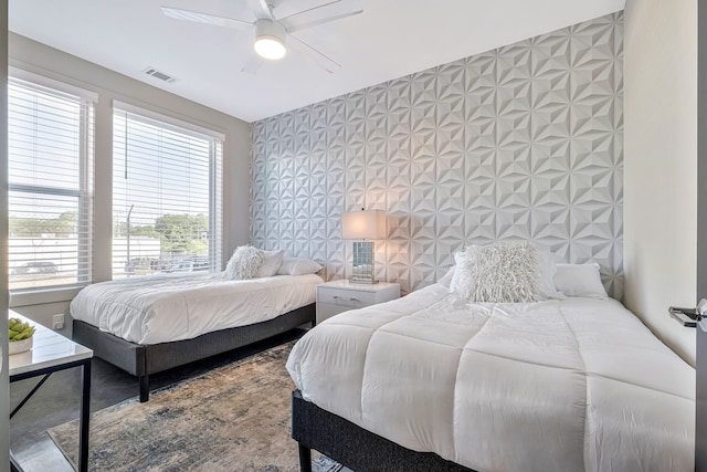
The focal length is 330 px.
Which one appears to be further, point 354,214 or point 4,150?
point 354,214

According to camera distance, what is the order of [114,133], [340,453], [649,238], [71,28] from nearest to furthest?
1. [340,453]
2. [649,238]
3. [71,28]
4. [114,133]

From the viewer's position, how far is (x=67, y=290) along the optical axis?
2959 mm

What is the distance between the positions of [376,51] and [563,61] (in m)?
1.54

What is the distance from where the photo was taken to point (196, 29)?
2621 millimetres

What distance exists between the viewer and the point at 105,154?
3242 millimetres

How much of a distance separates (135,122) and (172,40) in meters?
1.17

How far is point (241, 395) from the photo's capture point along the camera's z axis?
225 centimetres

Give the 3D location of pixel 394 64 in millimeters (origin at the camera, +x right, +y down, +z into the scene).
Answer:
(398, -1645, 3148)

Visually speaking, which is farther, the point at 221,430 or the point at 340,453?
the point at 221,430

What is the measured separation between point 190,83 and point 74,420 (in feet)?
10.4

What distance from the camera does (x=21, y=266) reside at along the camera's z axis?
273 cm

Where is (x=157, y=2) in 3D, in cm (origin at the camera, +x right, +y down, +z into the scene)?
(-140, -167, 234)

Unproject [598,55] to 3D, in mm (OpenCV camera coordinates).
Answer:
(1893, -1393, 2535)

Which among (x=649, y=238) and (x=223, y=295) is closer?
(x=649, y=238)

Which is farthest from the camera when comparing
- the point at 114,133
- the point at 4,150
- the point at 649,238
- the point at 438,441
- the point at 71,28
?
the point at 114,133

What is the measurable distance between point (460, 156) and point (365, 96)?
1.30m

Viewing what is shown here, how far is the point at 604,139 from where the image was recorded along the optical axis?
8.24ft

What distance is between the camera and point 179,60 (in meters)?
3.08

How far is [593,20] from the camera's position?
2539 mm

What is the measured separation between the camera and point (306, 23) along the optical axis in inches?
89.1

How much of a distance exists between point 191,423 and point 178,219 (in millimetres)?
2655

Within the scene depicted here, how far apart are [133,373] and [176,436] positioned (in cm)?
65
